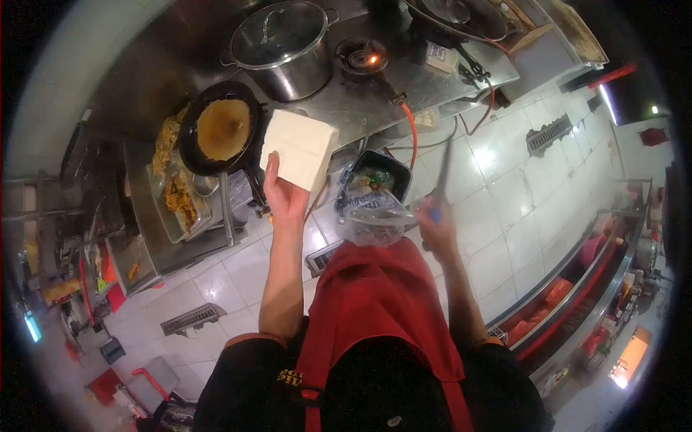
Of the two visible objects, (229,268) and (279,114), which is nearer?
(279,114)

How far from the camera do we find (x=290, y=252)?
391 millimetres

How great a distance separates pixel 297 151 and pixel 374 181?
74.6cm

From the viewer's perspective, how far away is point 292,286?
0.38 metres

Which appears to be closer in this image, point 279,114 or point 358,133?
point 279,114

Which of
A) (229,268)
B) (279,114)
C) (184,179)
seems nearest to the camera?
(279,114)

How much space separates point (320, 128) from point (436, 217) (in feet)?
0.83

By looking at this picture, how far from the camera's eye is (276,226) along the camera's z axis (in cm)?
39.0

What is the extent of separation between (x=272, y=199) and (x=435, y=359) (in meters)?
0.35

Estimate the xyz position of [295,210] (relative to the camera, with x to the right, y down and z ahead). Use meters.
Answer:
(-0.083, -0.012, 0.395)

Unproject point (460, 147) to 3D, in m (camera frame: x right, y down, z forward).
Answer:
(0.857, -0.499, 1.380)

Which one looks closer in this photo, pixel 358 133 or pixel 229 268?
pixel 358 133

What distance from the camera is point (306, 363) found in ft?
0.73

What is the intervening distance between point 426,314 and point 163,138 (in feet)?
3.35

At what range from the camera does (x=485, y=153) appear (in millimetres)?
1362

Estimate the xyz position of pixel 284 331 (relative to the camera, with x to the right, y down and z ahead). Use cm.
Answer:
(-10.2, 20.5, 35.3)

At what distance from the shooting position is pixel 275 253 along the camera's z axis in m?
0.39

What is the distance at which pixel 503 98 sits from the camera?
3.947ft

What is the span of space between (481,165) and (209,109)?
1.67 m

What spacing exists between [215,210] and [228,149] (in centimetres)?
30.1

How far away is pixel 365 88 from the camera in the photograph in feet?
2.38

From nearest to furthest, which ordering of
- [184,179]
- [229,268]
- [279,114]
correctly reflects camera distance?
1. [279,114]
2. [184,179]
3. [229,268]

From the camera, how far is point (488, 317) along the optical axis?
139.6 cm
